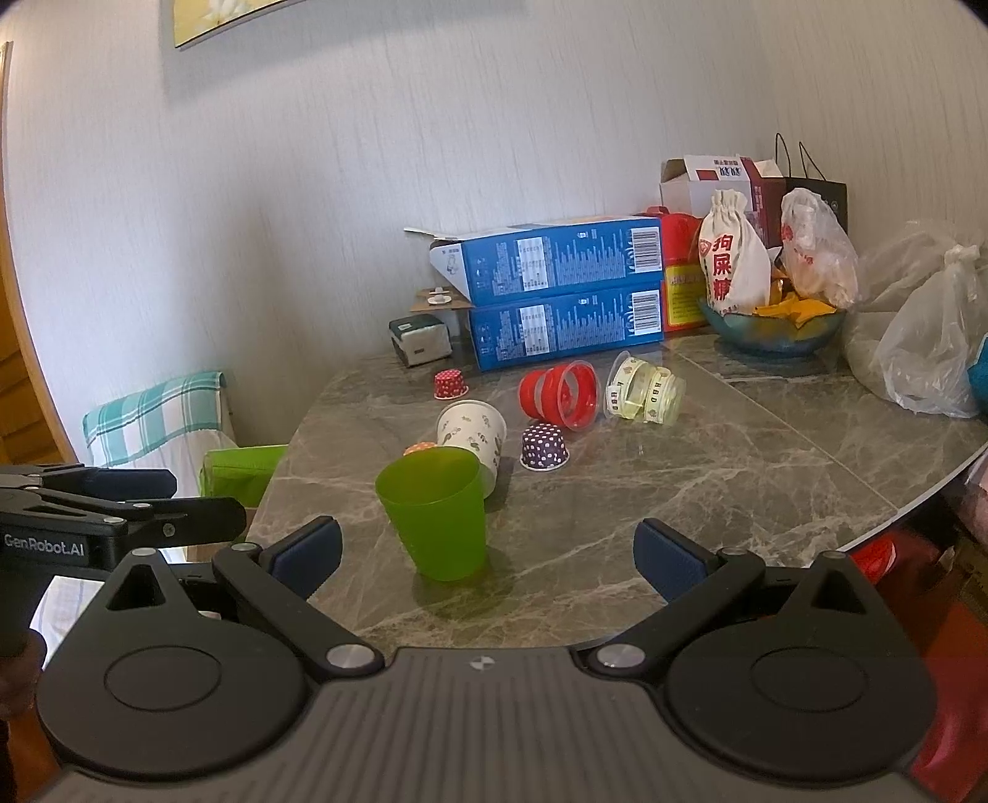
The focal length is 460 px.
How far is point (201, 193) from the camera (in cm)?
76.5
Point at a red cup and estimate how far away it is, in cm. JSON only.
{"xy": [560, 394], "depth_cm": 47.9}
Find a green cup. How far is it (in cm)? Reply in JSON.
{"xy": [444, 525], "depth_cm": 29.9}
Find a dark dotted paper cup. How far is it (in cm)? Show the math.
Location: (543, 449)
Edge pixels: (544, 423), (544, 470)
Span in the image = 470 - 423 = 47 px
Physical span: about 4.8 cm
Distance = focal length * physical span / span in the image = 460 * 4.8 / 47 = 47.0 cm
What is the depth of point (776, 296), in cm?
59.3
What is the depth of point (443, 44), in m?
0.715
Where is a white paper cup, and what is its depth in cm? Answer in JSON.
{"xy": [471, 425], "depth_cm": 42.7}
